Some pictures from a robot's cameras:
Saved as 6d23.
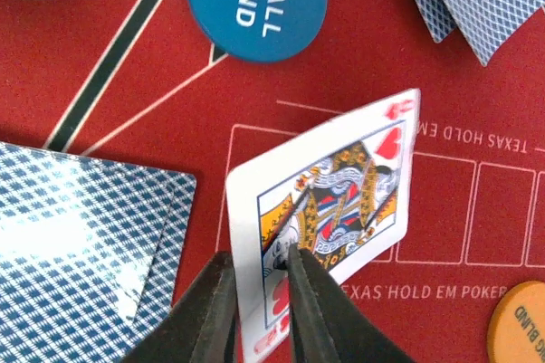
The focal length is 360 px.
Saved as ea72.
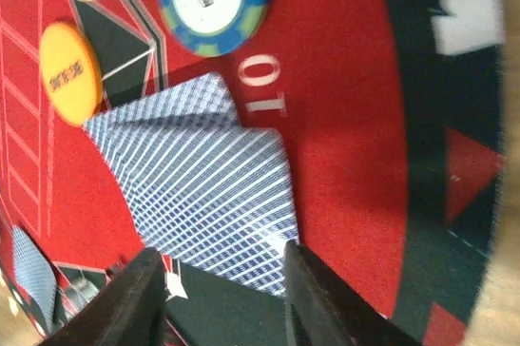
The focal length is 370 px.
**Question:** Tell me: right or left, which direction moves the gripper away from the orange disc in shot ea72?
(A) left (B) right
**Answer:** B

